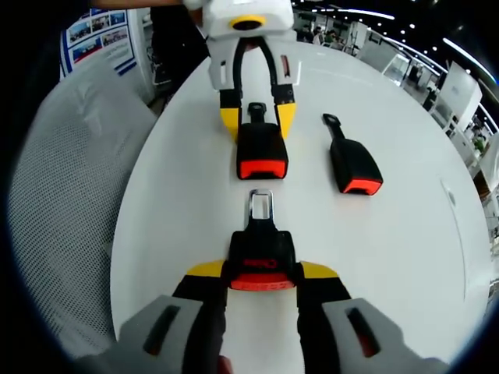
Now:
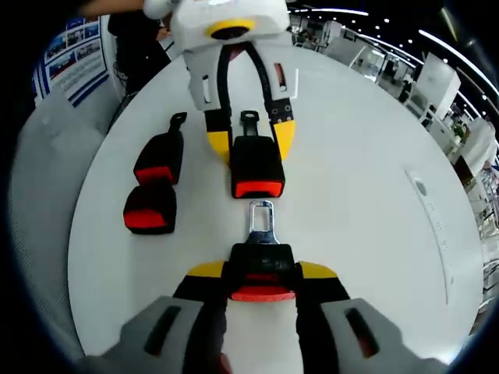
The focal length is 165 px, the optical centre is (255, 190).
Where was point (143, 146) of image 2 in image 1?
[221, 130]
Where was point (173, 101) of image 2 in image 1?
hidden
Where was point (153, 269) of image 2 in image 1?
hidden
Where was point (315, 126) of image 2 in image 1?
[379, 135]
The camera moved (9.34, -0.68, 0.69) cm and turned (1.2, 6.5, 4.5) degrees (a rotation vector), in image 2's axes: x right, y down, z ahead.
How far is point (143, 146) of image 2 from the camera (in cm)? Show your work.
Same point in image 1: (221, 130)
Lens distortion: too large to triangulate
Depth ~ 20.3 cm
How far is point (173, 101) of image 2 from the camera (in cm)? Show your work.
Same point in image 1: hidden, so can't triangulate
Depth ~ 27.8 cm
